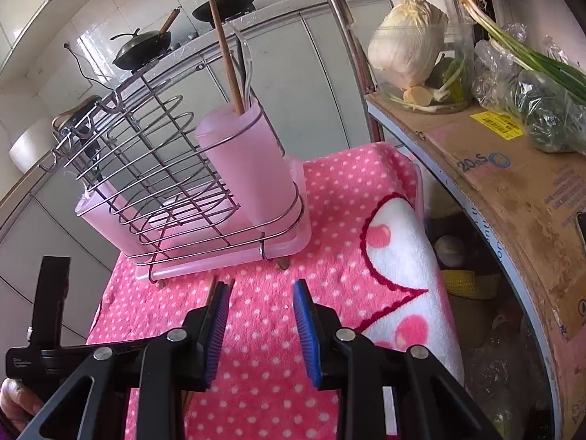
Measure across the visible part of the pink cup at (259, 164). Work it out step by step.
Real span ~ 5.6 cm
Opposite edges: (224, 182), (281, 154)
Span in the image = sqrt((281 - 224)**2 + (182 - 154)**2) = 64 px
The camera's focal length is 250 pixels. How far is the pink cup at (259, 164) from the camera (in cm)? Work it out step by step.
Depth = focal length * real span / span in the image = 250 * 5.6 / 64 = 21.9 cm
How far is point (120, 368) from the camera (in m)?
0.063
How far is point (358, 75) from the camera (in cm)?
43.2
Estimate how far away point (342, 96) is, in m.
0.884
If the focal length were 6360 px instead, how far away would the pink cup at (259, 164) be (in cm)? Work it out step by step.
Depth = focal length * real span / span in the image = 6360 * 5.6 / 64 = 556.5 cm
